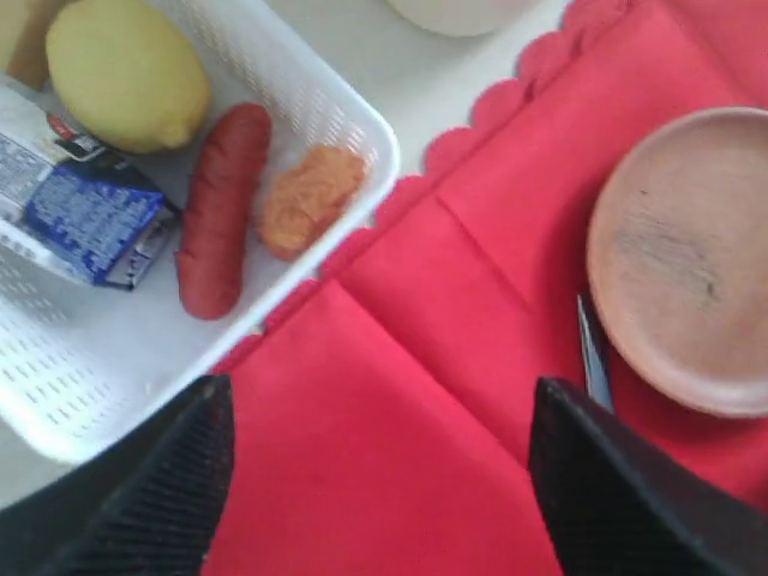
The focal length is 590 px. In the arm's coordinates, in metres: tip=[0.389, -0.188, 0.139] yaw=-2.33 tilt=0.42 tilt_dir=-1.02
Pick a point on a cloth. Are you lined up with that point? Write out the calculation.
Cloth: at (381, 389)
Going straight down, the gripper lands at: (347, 346)
Error right in the picture ≈ 0.015 m
Error up in the picture ≈ -0.020 m
Picture right, in the arm's axes = (cos(yaw), sin(yaw)) = (cos(-2.33), sin(-2.33)) = (-0.688, -0.725)
Picture up, in the arm's axes = (-sin(yaw), cos(yaw)) = (0.725, -0.688)
Move = error right × picture right + error up × picture up = 0.015 × (-0.688, -0.725) + (-0.020) × (0.725, -0.688) = (-0.025, 0.003) m
Goal = tip + move = (0.389, -0.188) + (-0.025, 0.003) = (0.364, -0.185) m
Distance to move = √((-0.025)² + 0.003²) = 0.025 m
Lined up (within 0.02 m)? 0.025 ≥ 0.02, so no
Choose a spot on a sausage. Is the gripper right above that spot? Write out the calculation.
Sausage: at (222, 210)
Going straight down, the gripper lands at: (347, 346)
Error right in the picture ≈ -0.054 m
Error up in the picture ≈ 0.058 m
Picture right, in the arm's axes = (cos(yaw), sin(yaw)) = (cos(-2.33), sin(-2.33)) = (-0.688, -0.725)
Picture up, in the arm's axes = (-sin(yaw), cos(yaw)) = (0.725, -0.688)
Move = error right × picture right + error up × picture up = -0.054 × (-0.688, -0.725) + 0.058 × (0.725, -0.688) = (0.079, -0.001) m
Goal = tip + move = (0.389, -0.188) + (0.079, -0.001) = (0.468, -0.189) m
Distance to move = √(0.079² + (-0.001)²) = 0.079 m
Lined up (within 0.02 m)? 0.079 ≥ 0.02, so no
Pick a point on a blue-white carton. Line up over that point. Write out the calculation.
Blue-white carton: at (90, 210)
Going straight down, the gripper lands at: (347, 346)
Error right in the picture ≈ -0.097 m
Error up in the picture ≈ 0.054 m
Picture right, in the arm's axes = (cos(yaw), sin(yaw)) = (cos(-2.33), sin(-2.33)) = (-0.688, -0.725)
Picture up, in the arm's axes = (-sin(yaw), cos(yaw)) = (0.725, -0.688)
Move = error right × picture right + error up × picture up = -0.097 × (-0.688, -0.725) + 0.054 × (0.725, -0.688) = (0.106, 0.033) m
Goal = tip + move = (0.389, -0.188) + (0.106, 0.033) = (0.495, -0.155) m
Distance to move = √(0.106² + 0.033²) = 0.111 m
Lined up before the move (within 0.02 m)? 0.111 ≥ 0.02, so no
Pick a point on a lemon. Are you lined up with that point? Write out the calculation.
Lemon: at (126, 72)
Going straight down, the gripper lands at: (347, 346)
Error right in the picture ≈ -0.086 m
Error up in the picture ≈ 0.106 m
Picture right, in the arm's axes = (cos(yaw), sin(yaw)) = (cos(-2.33), sin(-2.33)) = (-0.688, -0.725)
Picture up, in the arm's axes = (-sin(yaw), cos(yaw)) = (0.725, -0.688)
Move = error right × picture right + error up × picture up = -0.086 × (-0.688, -0.725) + 0.106 × (0.725, -0.688) = (0.136, -0.011) m
Goal = tip + move = (0.389, -0.188) + (0.136, -0.011) = (0.525, -0.199) m
Distance to move = √(0.136² + (-0.011)²) = 0.136 m
Lined up (within 0.02 m)? 0.136 ≥ 0.02, so no
